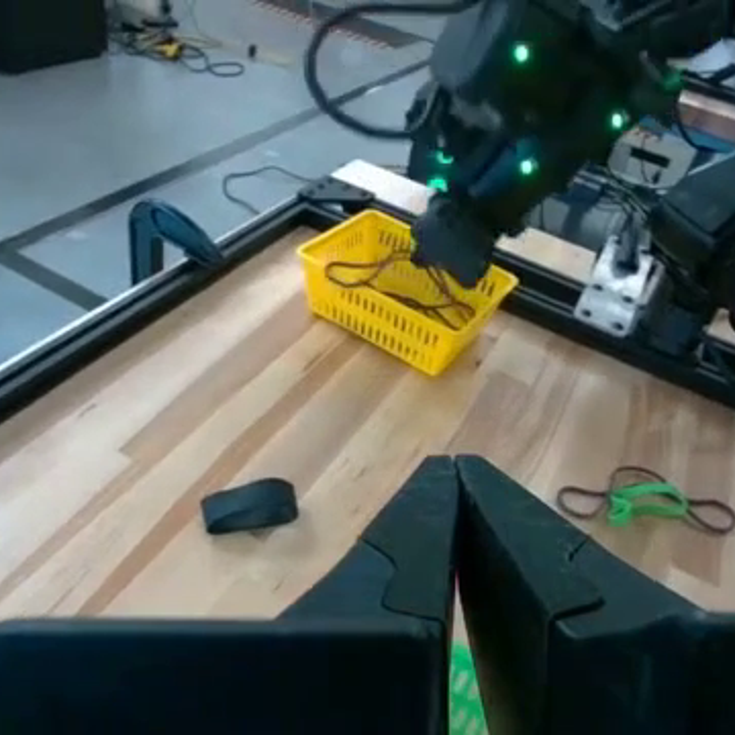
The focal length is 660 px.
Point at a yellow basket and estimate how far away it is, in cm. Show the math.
Location: (382, 319)
Edges: (313, 240), (480, 330)
Apparent size = sqrt((480 - 313)^2 + (330 - 240)^2) = 190 px
Real size: about 15.9 cm
Distance from the camera = focal length * real size / apparent size = 660 * 15.9 / 190 = 55.2 cm
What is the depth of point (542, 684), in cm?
6.3
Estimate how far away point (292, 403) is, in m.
0.473
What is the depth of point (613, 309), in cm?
60.9
